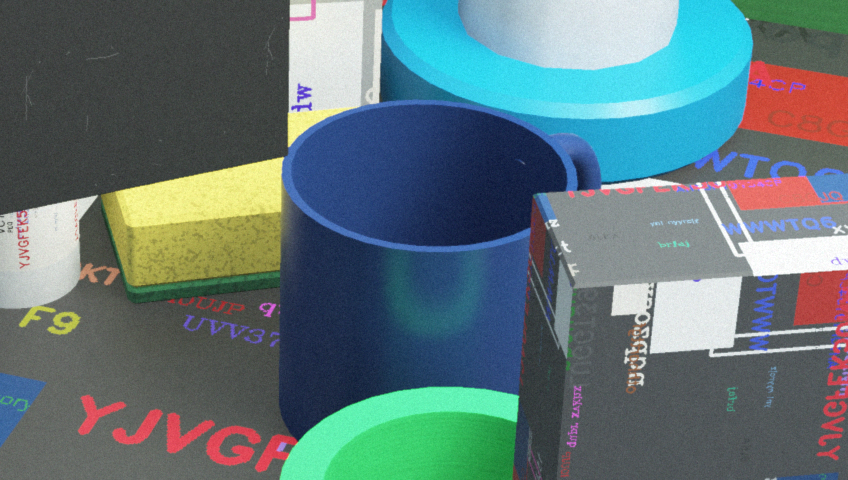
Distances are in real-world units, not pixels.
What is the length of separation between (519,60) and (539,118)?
35 mm

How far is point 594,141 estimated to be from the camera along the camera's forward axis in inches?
36.56

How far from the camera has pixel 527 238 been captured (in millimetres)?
750

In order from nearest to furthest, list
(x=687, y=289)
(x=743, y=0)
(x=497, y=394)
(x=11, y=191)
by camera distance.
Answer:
(x=687, y=289) < (x=11, y=191) < (x=497, y=394) < (x=743, y=0)

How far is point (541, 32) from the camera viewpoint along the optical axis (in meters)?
0.940

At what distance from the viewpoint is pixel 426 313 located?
0.751 meters

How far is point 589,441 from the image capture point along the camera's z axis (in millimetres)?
578

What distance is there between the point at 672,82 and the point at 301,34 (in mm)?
139

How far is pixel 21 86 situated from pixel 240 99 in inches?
2.55

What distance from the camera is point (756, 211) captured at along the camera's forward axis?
58.3 cm

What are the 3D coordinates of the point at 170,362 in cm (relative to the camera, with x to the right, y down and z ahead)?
(-8.4, 4.0, 83.7)

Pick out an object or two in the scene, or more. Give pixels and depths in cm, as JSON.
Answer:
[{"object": "mug", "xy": [404, 294], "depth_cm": 74.8}]

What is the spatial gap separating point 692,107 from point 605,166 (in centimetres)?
3.9

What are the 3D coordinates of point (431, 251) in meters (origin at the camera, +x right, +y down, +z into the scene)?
(0.002, 0.003, 0.740)

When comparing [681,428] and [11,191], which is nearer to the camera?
[681,428]

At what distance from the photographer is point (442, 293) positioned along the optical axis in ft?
2.453

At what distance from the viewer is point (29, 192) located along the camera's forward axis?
691 millimetres
